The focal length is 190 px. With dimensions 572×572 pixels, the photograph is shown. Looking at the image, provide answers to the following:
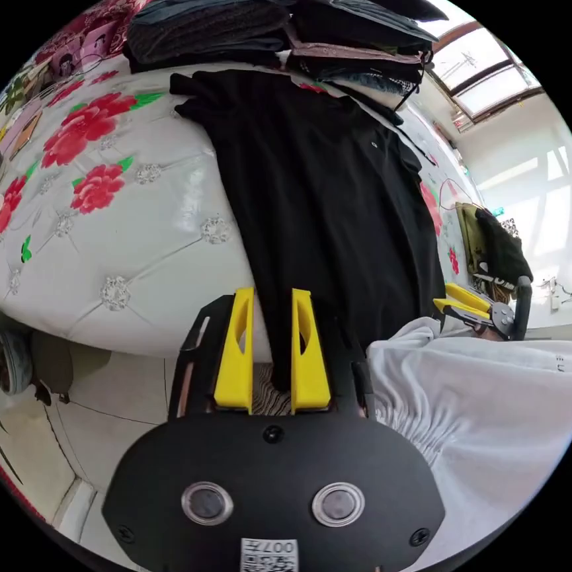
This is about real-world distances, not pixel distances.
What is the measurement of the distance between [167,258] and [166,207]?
0.07 m

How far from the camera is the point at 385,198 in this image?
13.77 inches

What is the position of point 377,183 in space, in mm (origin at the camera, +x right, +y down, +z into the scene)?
(207, -230, 356)

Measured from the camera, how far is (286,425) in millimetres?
48

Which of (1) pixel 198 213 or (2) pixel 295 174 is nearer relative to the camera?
(1) pixel 198 213

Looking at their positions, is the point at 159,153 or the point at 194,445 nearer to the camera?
the point at 194,445

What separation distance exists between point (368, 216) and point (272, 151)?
0.21 meters

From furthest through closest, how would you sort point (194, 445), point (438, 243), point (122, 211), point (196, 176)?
point (438, 243) → point (196, 176) → point (122, 211) → point (194, 445)

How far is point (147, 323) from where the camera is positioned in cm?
17.1

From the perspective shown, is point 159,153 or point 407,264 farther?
point 407,264

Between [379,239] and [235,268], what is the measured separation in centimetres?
26.5

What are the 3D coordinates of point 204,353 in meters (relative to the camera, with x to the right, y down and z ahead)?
(-0.036, 0.030, 0.074)

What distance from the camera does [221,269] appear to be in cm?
21.0

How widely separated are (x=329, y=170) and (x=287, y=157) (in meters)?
0.08

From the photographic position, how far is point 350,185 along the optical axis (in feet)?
1.03

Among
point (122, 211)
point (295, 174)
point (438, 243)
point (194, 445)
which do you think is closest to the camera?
point (194, 445)

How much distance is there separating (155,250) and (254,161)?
0.20m

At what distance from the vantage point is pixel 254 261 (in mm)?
225

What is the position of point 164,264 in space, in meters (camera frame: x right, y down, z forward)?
(-0.139, -0.026, 0.186)

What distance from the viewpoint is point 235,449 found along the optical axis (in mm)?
40

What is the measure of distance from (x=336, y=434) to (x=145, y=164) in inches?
13.83

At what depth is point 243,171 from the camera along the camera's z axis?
0.794ft

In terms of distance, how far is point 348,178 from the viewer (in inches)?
12.49
